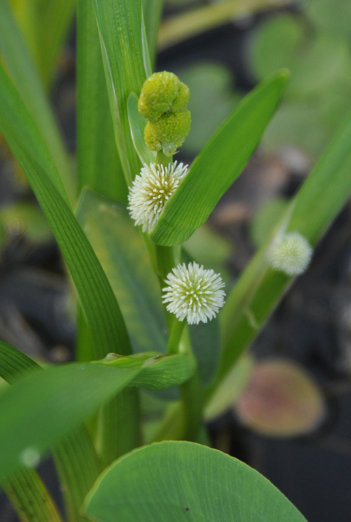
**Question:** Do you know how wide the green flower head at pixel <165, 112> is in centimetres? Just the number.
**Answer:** 1.3

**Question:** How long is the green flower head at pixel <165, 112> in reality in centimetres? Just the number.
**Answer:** 2.2

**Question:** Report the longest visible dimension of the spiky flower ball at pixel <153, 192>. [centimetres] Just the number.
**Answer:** 2.1

